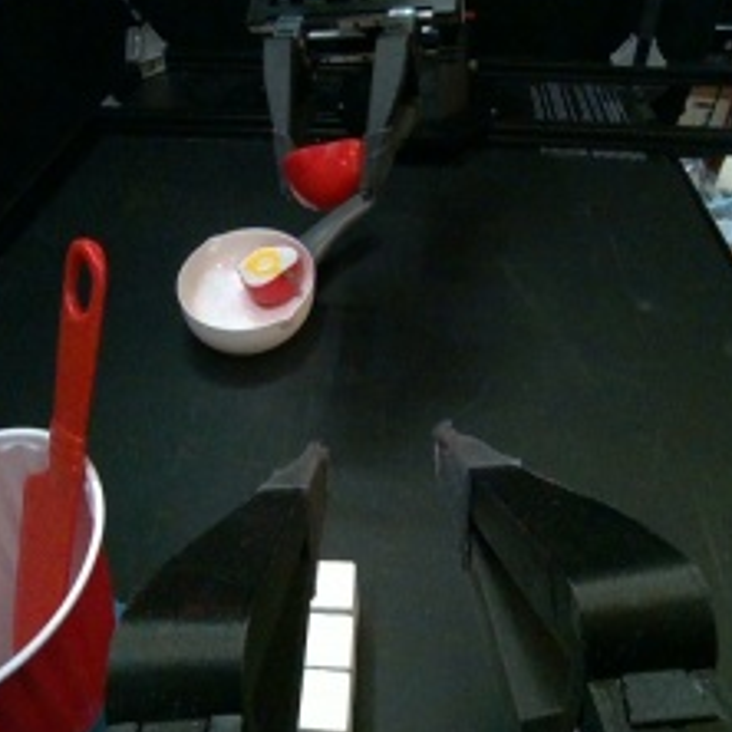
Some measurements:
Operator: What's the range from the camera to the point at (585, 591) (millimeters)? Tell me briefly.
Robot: 65mm.
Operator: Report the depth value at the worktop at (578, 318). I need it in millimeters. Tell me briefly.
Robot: 462mm from the camera.
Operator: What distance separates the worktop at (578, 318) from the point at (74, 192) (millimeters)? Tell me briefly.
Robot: approx 575mm
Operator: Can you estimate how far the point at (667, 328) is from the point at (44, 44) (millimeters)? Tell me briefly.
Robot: Roughly 760mm.
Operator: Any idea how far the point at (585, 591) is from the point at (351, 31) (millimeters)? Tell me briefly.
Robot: 313mm or so.
